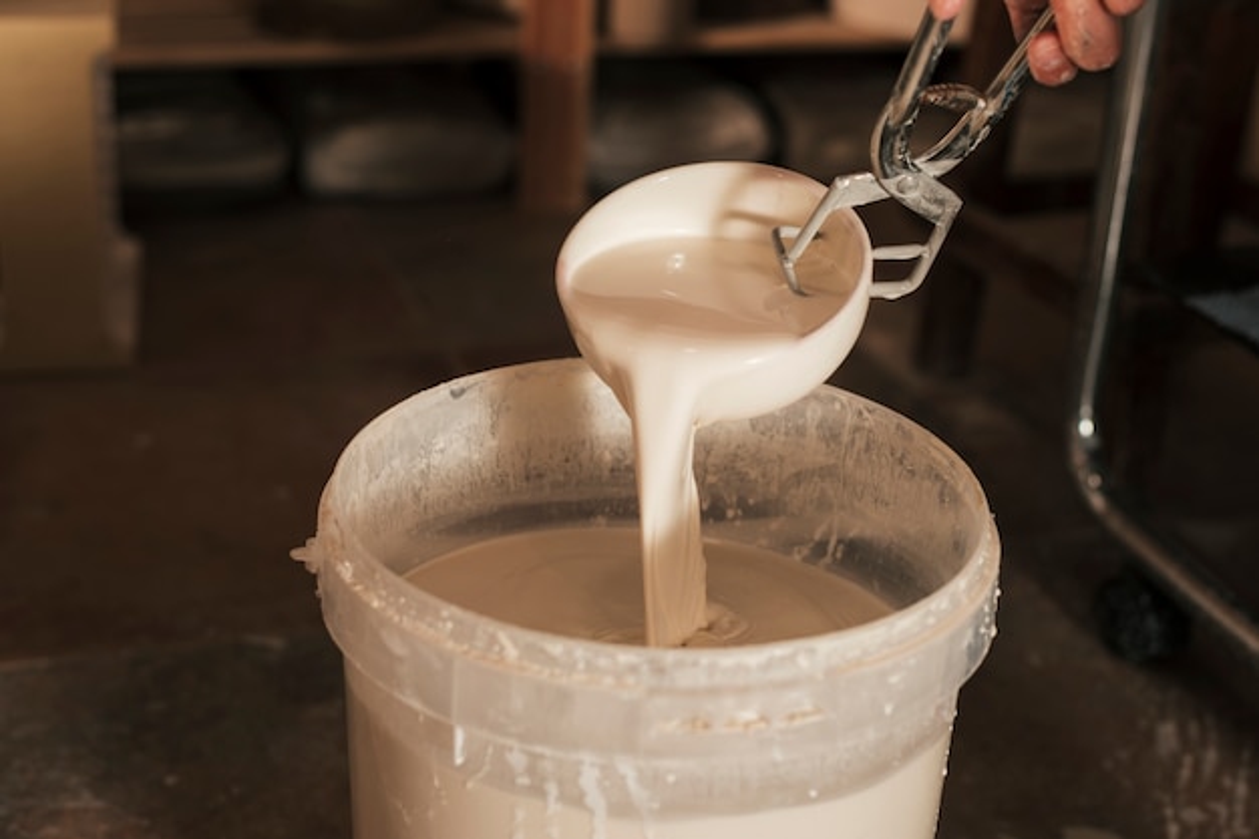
Prompt: How far is the metal tongs located at (912, 168) from me, looking through this camera, in metres? Answer in JSON.
Response: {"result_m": 1.14}

Prompt: Estimate the camera's range to the spot at (1109, 276). Measure in metres. Answer in JSON.
Response: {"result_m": 1.57}

Prompt: distance camera the spot at (542, 699)
Measure in metres. Answer in JSON.
Response: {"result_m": 1.03}

Prompt: Can you tell if the spot at (83, 656) is more than 4 meters away from the camera? Answer in JSON.
Response: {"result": false}

Prompt: Depth estimate for the spot at (69, 646), please. Measure in metres. Answer in JSON.
Response: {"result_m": 1.51}

Prompt: What is the direct line distance between the metal tongs located at (912, 168) and the spot at (69, 646), in metres? Answer in JSON.
Response: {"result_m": 0.62}

